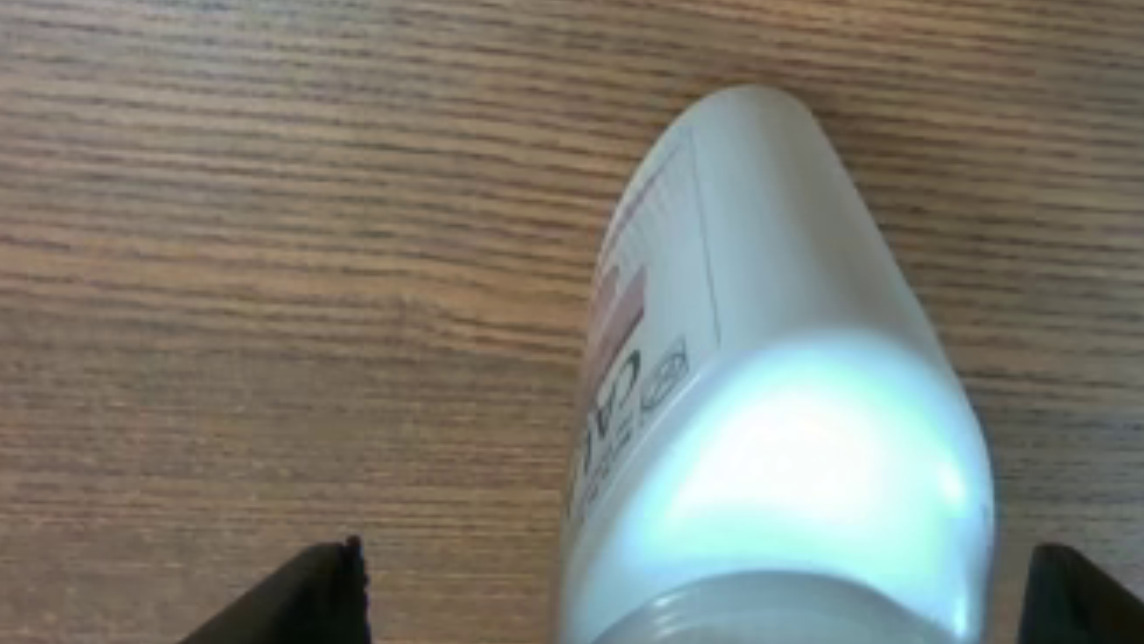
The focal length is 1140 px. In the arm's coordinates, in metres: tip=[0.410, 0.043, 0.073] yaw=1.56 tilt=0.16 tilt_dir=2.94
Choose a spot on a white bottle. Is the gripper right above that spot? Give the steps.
White bottle: at (781, 488)
Going straight down, the gripper lands at: (680, 255)
Error right in the image ~ 0.007 m
Error up in the image ~ 0.012 m (measured parallel to the ground, though from here the point appears below the landing spot)
Image right, in the arm's axes = (cos(yaw), sin(yaw)) = (cos(1.56), sin(1.56)) = (0.011, 1.000)
Image up, in the arm's axes = (-sin(yaw), cos(yaw)) = (-1.000, 0.011)
Move = error right * image right + error up * image up = 0.007 * (0.011, 1.000) + 0.012 * (-1.000, 0.011) = (-0.012, 0.007) m
Target = tip + move = (0.410, 0.043) + (-0.012, 0.007) = (0.398, 0.050) m
Distance to move = sqrt((-0.012)**2 + 0.007**2) = 0.014 m
Lined up (within 0.02 m)? 0.014 < 0.02, so yes
